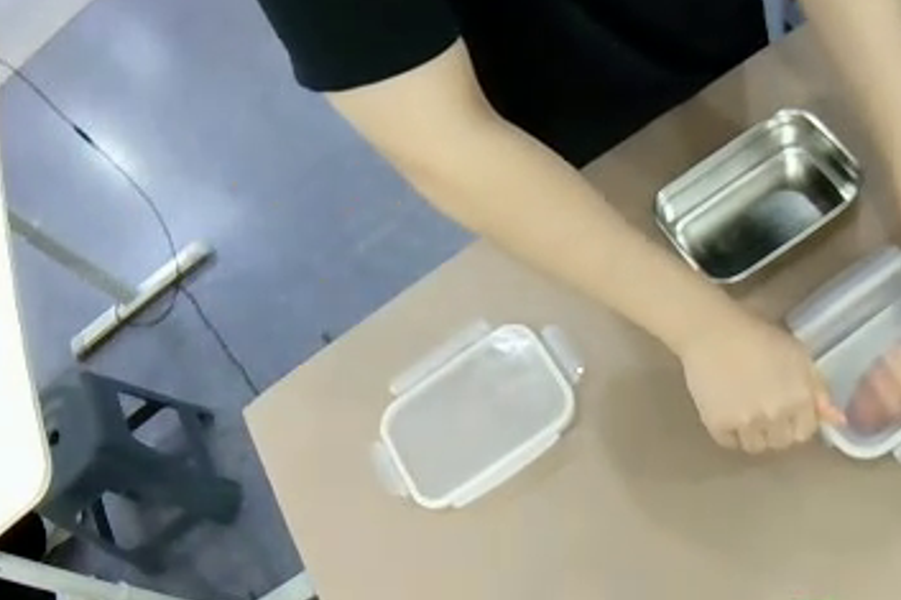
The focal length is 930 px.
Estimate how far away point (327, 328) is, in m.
2.135
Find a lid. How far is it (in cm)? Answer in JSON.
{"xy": [486, 404], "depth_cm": 91.1}
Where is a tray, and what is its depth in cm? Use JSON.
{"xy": [764, 192], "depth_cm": 89.6}
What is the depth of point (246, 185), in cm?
241.4
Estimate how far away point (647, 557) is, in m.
0.805
